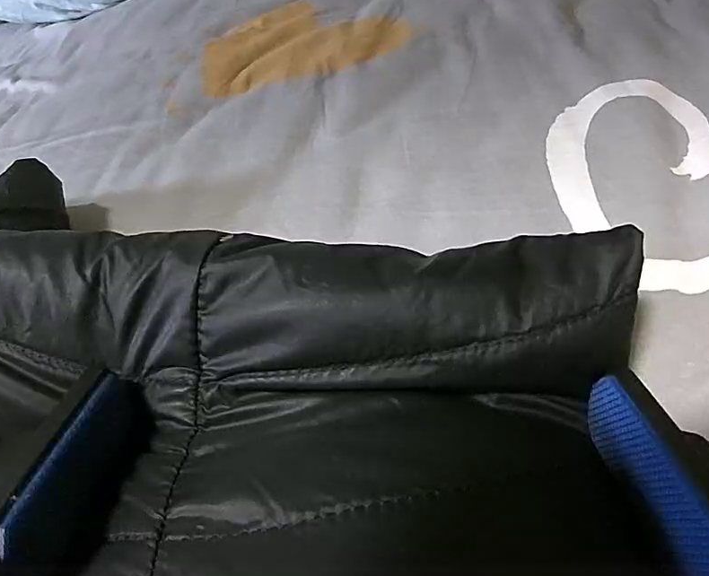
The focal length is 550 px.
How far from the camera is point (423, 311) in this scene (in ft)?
0.406

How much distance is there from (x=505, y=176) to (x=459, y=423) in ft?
0.337

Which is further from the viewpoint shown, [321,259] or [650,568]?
[321,259]

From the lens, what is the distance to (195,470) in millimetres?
120

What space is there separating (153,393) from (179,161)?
140 mm

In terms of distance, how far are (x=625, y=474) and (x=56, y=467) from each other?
0.371 feet

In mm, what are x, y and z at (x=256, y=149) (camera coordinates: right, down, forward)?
(-44, -61, 238)

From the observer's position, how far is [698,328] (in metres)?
0.131

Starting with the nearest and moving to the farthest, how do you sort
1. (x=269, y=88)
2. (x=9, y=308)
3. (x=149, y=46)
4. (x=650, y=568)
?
1. (x=650, y=568)
2. (x=9, y=308)
3. (x=269, y=88)
4. (x=149, y=46)

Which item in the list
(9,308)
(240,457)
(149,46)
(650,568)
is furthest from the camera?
(149,46)

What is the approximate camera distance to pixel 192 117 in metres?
0.271

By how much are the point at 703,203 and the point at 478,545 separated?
0.444 ft

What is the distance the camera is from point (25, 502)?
0.257 ft

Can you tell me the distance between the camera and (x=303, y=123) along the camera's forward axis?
9.58 inches

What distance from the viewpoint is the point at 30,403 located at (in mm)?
140

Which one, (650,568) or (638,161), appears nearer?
(650,568)

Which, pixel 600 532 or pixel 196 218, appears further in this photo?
pixel 196 218

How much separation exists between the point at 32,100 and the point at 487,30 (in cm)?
33.7

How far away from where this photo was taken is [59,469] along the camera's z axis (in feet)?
0.303

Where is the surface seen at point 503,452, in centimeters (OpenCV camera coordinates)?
(3.3, 3.8, 11.8)

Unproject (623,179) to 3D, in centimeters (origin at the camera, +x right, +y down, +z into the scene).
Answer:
(9.5, -3.6, 17.5)

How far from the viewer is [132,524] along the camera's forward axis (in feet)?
0.342

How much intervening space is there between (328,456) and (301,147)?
0.148 metres
